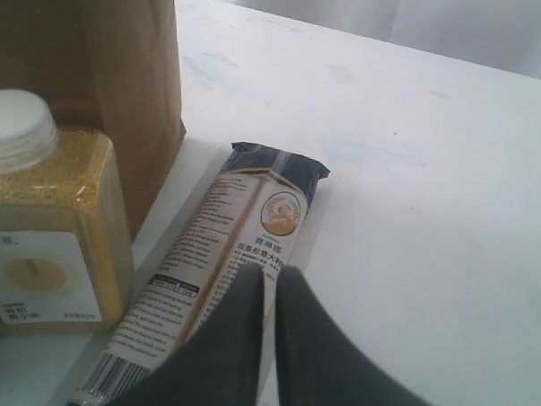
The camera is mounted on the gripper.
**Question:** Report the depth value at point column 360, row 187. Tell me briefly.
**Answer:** Looks like 43.1 cm.

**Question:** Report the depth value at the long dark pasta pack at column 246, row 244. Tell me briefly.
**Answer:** Looks like 33.1 cm.

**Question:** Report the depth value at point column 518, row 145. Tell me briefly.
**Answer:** Looks like 50.2 cm.

